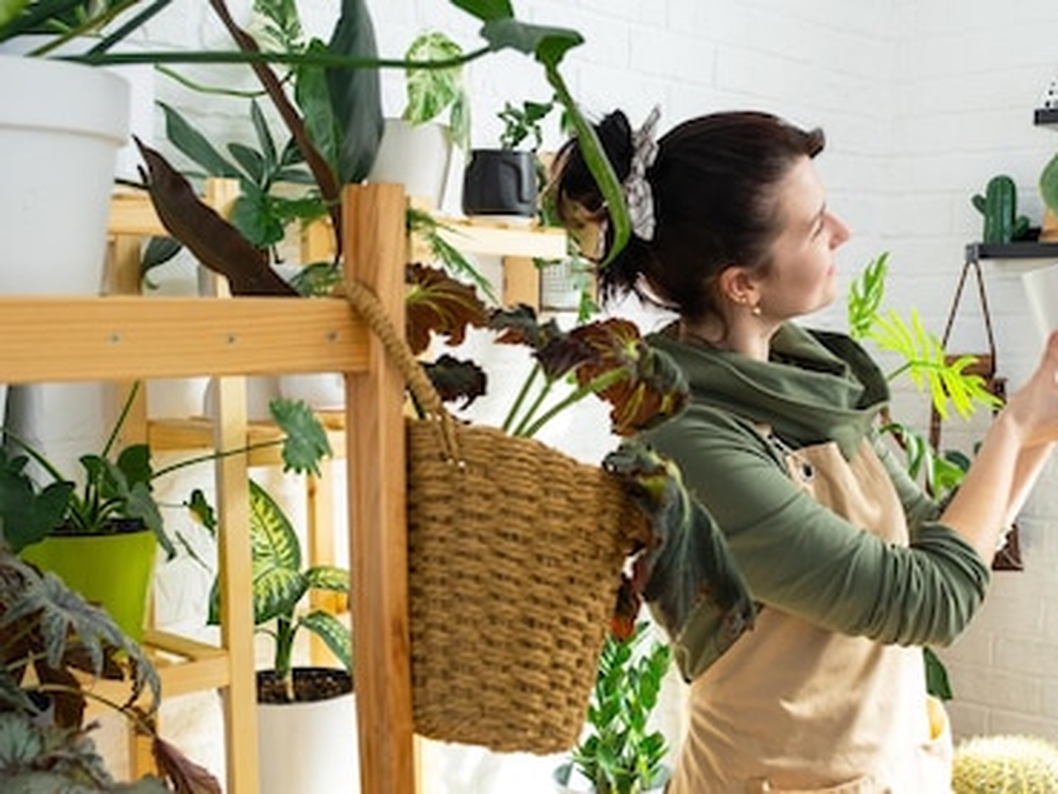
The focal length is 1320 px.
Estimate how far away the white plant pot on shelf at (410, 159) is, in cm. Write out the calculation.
Opposite edges: (438, 124), (413, 206)
Actual span: about 10.3 cm
Span in pixels = sqrt((438 - 413)^2 + (206 - 124)^2) = 86 px
Depth = focal length * actual span / span in pixels = 1320 * 10.3 / 86 = 158.1 cm
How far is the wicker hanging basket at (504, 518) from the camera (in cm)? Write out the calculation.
Opposite edges: (359, 283), (440, 741)
Actual span: about 24.9 cm
Span in pixels = sqrt((440 - 359)^2 + (741 - 283)^2) = 465 px
Depth = focal length * actual span / span in pixels = 1320 * 24.9 / 465 = 70.7 cm
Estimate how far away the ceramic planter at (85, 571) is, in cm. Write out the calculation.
Opposite edges: (23, 549), (144, 636)
Actual span: about 14.9 cm
Span in pixels = sqrt((144 - 23)^2 + (636 - 549)^2) = 149 px
Depth = focal length * actual span / span in pixels = 1320 * 14.9 / 149 = 132.0 cm
